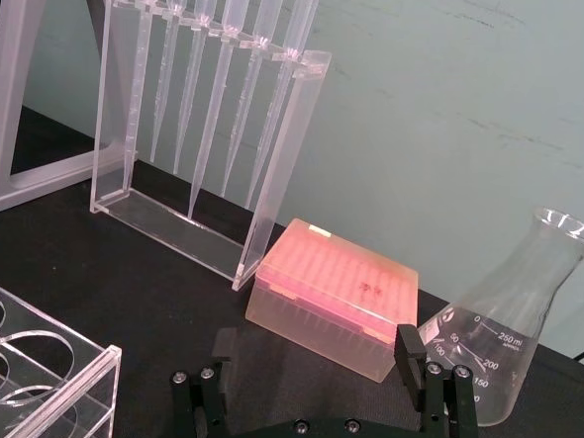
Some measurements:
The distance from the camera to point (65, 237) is 30.8 cm.
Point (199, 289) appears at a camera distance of 30.3 cm.
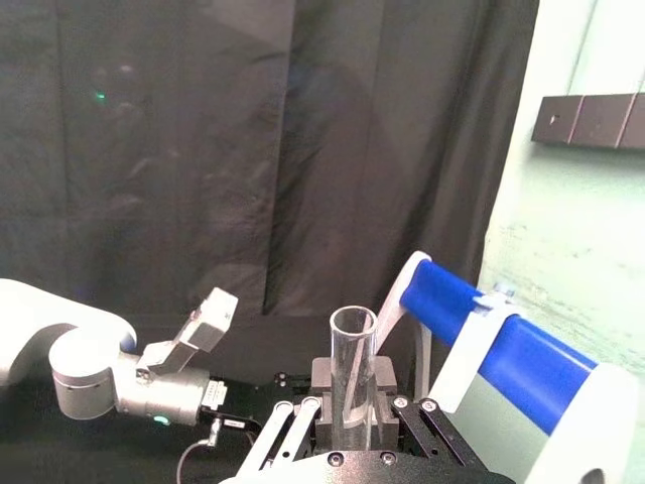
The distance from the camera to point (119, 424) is 50.9 cm.
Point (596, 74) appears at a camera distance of 70.3 cm.
